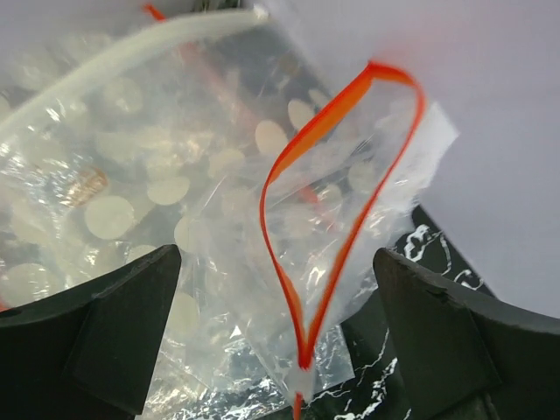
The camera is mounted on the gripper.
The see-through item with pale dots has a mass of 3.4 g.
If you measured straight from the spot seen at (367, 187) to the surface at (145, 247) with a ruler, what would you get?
8 in.
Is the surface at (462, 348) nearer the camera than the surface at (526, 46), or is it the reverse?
The surface at (462, 348).
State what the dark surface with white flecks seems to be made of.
It seems to be made of polished stone, such as marble or granite.
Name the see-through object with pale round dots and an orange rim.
A clear plastic bag
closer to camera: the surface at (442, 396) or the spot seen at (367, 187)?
The surface at (442, 396).
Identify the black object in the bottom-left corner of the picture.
It is one of the gripper's fingers.
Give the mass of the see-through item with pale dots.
3.4 g
